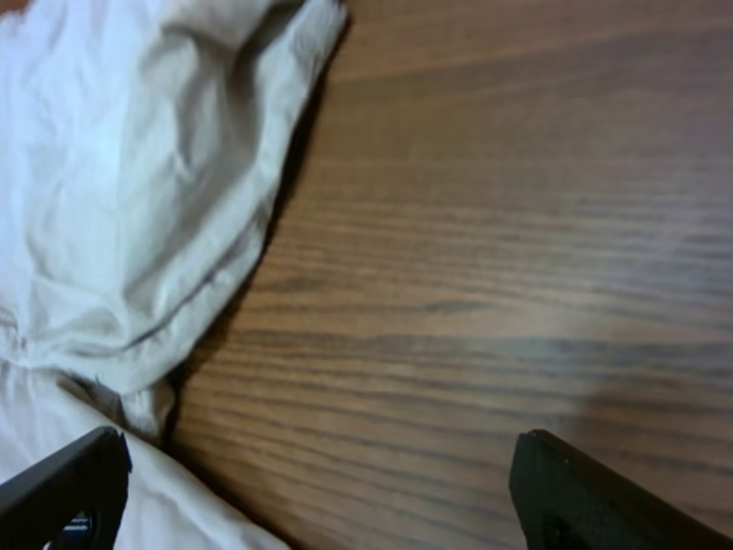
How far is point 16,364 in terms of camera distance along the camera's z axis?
30.3cm

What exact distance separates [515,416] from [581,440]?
2.1 cm

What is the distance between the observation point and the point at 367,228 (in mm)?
217

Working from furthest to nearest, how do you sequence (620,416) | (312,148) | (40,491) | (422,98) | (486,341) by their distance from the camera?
(312,148), (422,98), (486,341), (620,416), (40,491)

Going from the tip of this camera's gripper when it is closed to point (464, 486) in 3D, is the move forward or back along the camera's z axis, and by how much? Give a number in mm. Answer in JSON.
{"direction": "forward", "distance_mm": 90}

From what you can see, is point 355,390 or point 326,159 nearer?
point 355,390

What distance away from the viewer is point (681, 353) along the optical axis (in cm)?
16.3

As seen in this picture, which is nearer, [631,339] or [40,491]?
[40,491]

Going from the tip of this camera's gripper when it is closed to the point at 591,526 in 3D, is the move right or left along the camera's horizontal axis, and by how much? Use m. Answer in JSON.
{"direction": "right", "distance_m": 0.041}

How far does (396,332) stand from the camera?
20.4cm

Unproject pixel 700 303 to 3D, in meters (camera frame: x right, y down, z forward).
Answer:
(0.103, 0.009, 0.163)

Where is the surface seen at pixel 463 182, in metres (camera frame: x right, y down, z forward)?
(0.038, -0.037, 0.201)

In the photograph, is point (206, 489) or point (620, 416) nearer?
point (620, 416)

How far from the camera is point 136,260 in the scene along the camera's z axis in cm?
22.4

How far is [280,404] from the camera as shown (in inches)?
8.78

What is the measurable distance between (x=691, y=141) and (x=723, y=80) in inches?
0.83

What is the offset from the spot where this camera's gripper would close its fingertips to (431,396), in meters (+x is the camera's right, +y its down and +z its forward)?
(0.034, 0.012, 0.100)

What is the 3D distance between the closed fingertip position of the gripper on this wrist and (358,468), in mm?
117

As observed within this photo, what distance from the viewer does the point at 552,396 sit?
17.7 centimetres

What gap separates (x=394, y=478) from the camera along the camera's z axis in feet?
0.64

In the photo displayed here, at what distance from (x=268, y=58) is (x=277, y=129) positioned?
1.47 inches

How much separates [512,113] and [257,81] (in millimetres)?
121

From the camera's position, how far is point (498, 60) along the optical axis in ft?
0.67

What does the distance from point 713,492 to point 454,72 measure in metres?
0.17

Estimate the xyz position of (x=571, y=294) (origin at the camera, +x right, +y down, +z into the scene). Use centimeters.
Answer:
(7.1, 0.7, 17.9)

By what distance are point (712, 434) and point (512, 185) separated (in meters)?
0.10

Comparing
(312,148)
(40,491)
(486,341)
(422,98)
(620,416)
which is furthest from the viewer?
(312,148)
